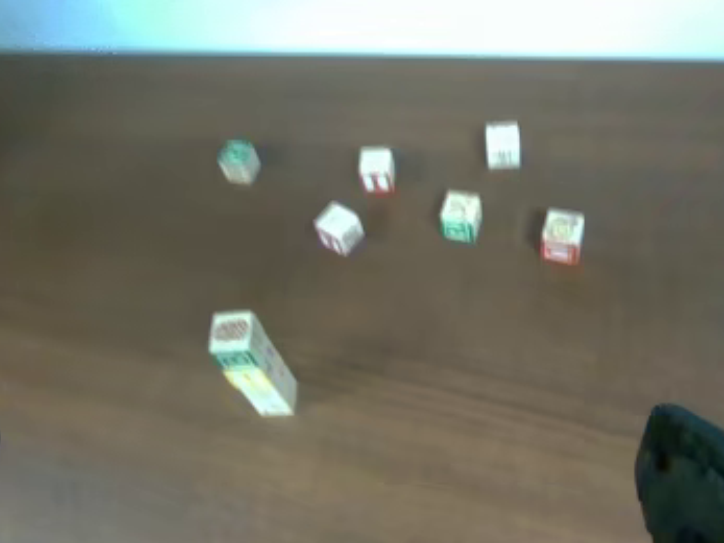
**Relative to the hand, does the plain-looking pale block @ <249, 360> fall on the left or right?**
left

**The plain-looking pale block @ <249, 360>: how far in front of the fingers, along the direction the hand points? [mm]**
about 309 mm

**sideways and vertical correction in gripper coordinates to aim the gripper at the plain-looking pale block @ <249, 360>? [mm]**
left 46 mm, then down 235 mm

